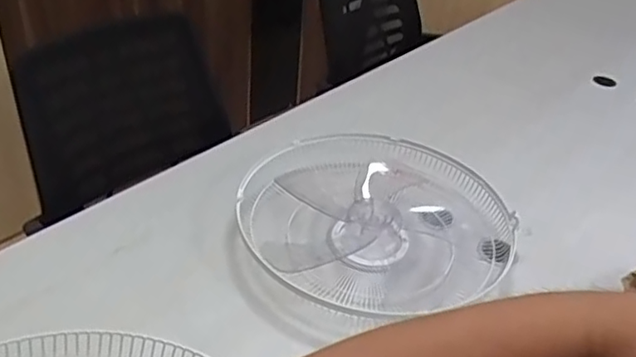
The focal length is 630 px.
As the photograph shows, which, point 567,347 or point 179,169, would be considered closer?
point 567,347

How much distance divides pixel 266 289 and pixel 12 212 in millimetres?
1032

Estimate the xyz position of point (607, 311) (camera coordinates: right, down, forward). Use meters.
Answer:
(0.154, 0.071, 0.335)

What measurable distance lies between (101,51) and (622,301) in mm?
1250

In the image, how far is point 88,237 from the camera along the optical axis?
1052 millimetres

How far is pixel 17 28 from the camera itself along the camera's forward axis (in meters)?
1.59

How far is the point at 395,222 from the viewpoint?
1.04m

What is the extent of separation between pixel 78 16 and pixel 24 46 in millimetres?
161

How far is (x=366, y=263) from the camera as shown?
1006 millimetres

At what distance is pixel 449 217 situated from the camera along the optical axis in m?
1.10

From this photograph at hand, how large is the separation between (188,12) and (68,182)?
96.7cm

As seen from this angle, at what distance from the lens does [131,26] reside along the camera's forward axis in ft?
4.31

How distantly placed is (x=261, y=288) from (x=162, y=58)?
627 mm

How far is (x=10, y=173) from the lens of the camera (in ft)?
5.43

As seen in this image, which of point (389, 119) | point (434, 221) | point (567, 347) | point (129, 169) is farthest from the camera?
point (389, 119)

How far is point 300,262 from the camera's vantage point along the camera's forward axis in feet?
3.20

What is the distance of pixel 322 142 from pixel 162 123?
0.44 meters

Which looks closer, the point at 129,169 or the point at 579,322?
the point at 579,322

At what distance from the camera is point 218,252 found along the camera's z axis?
99.4 cm

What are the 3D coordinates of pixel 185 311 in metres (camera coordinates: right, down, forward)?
(-0.199, 0.200, 0.944)

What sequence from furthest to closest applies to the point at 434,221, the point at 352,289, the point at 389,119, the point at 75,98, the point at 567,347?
the point at 389,119 → the point at 75,98 → the point at 434,221 → the point at 352,289 → the point at 567,347

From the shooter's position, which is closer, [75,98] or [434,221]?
[434,221]

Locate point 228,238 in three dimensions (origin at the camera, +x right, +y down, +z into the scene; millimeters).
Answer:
(-144, 97, 1014)
